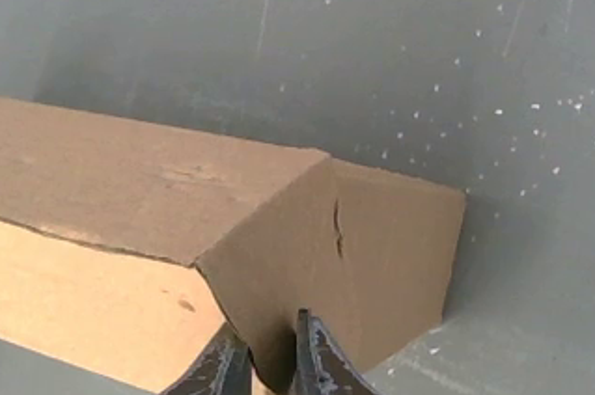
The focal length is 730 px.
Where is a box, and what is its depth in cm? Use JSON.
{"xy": [99, 243], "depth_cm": 16.2}
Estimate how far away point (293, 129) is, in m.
0.365
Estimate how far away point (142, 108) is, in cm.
39.8
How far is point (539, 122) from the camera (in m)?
0.321
